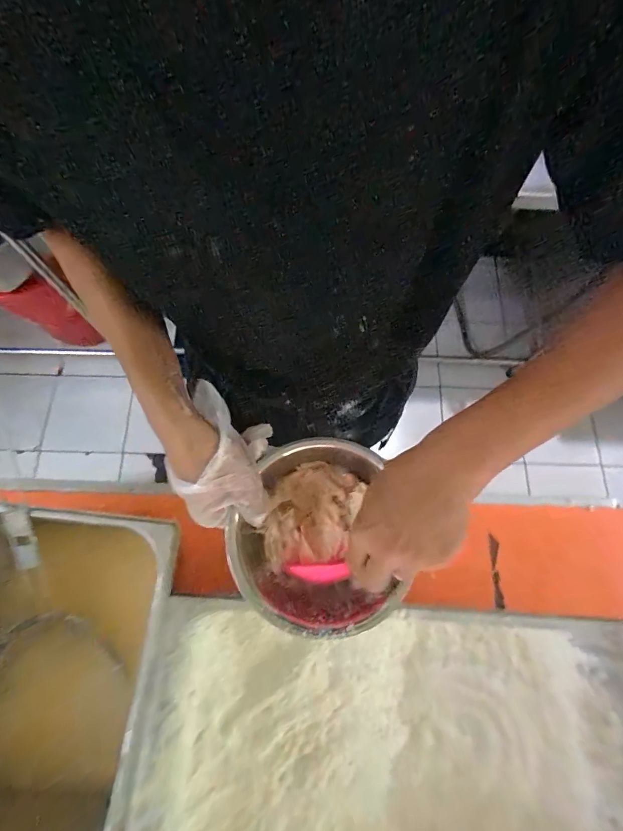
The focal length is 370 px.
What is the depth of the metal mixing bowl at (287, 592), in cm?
38.1
